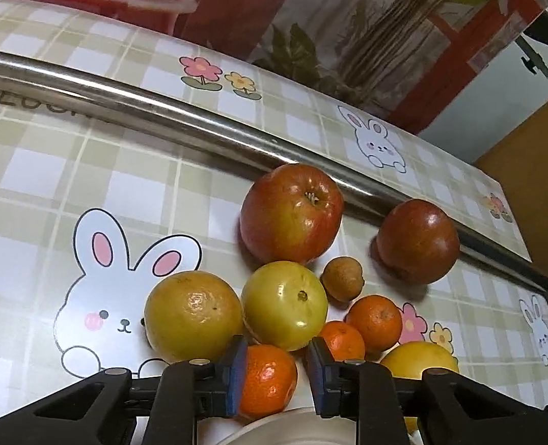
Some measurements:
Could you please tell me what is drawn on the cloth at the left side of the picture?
It is a white cartoon bunny with pink inner ears.
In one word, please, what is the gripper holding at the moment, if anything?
Nothing
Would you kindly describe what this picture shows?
Several round, fruit-like objects in red, yellow, orange and brown sit on a checked cloth printed with bunnies and flowers, with a metal bar running behind them and dark gripper fingers at the bottom.
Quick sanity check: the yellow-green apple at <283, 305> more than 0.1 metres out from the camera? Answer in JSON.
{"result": true}
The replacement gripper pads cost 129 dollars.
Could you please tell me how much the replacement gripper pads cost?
The replacement gripper pads cost 129 dollars.
